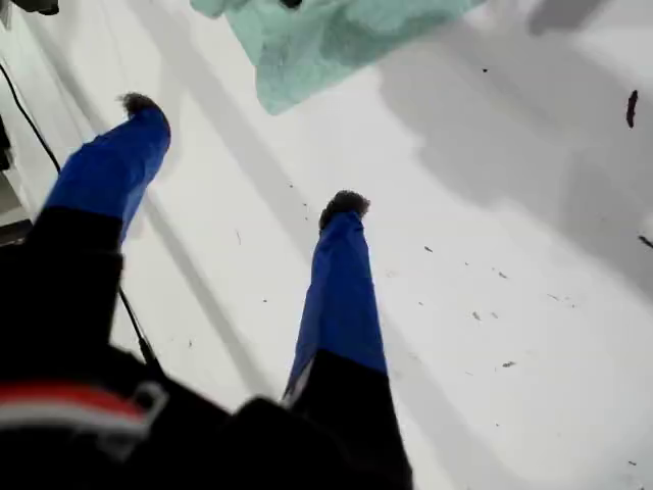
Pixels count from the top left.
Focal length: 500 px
> How far is the spot at pixel column 168, row 83 from where the picture was taken? Tell me briefly.
Maybe 330 mm.
> How far is the spot at pixel column 211, row 348 from where the picture was taken? Tell me briefly.
Maybe 433 mm.
> How far is the spot at pixel column 516, row 68 from where the picture was taken? Tell me briefly.
Maybe 180 mm.
> How far is the spot at pixel column 543, row 125 from where the picture was taken? Tell me briefly.
Maybe 183 mm.
> How far is the spot at pixel column 625, row 290 from where the picture was taken? Tell me briefly.
Maybe 188 mm.
> How far is the spot at pixel column 587, row 152 from where the picture was taken? Tell me briefly.
Maybe 177 mm.
> depth of the spot at pixel column 281, row 167
Tell me briefly.
Close to 282 mm.
